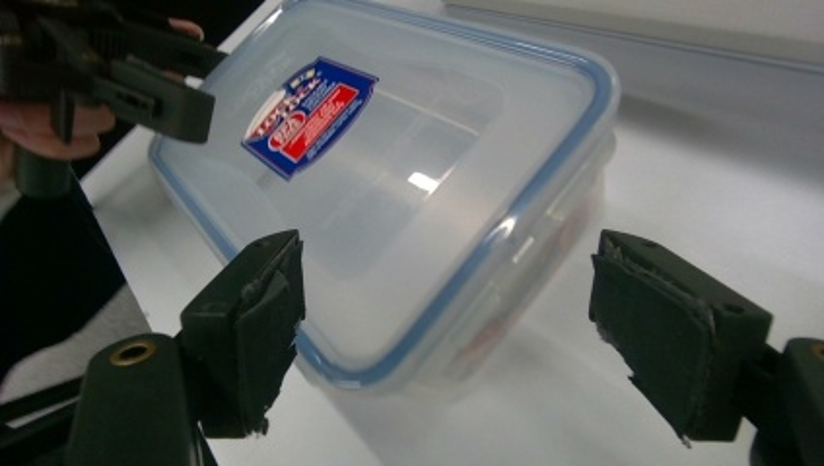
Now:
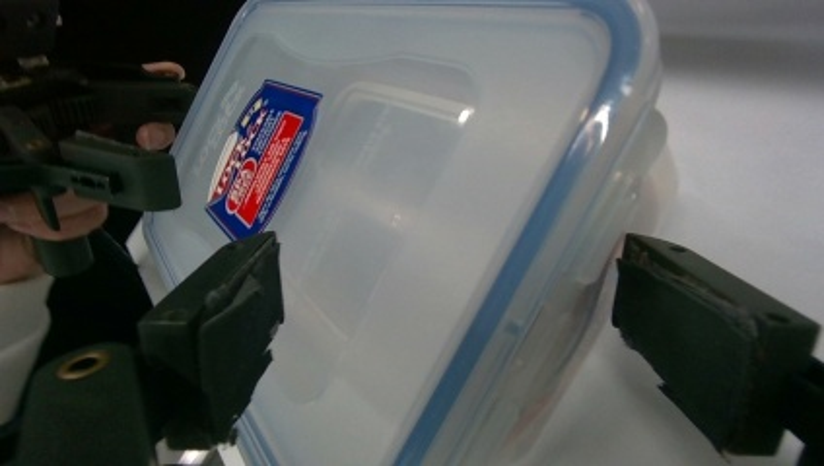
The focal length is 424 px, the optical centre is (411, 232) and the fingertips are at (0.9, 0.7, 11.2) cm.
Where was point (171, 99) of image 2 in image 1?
[192, 55]
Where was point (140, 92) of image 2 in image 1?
[167, 41]
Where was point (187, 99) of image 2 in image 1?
[212, 58]
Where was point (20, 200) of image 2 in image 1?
[31, 109]
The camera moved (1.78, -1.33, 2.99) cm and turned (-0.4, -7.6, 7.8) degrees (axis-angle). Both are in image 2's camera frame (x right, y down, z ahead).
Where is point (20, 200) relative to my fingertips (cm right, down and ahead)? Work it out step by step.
Match in image 1: (31, 109)
Lens distortion: small
With the camera's turn undone = (31, 109) rotated by (0.4, 7.6, -7.8) degrees = (110, 162)
Shift in x = 110 - 20 = 90 px
Pixels from centre = 110 - 411 = -301 px
Depth = (focal length * move right - pixels from centre * move ahead) / shift = (424 * 1.78 - (-301) * 2.99) / 90 = (754.72 - (-899.99)) / 90 = 1654.71 / 90 = 18.4 cm
Right of the camera = (x - centre x) * depth / focal length = (20 - 411) * 18.4 / 424 = -17.0 cm
Down from the camera = (y - centre y) * depth / focal length = (200 - 232) * 18.4 / 424 = -1.4 cm
From the fingertips = (right, down, depth) - fingertips = (-17.0, -1.4, 18.4) - (0.9, 0.7, 11.2) = (-17.9, -2.1, 7.2) cm
Would the fingertips close on that exact spot? no
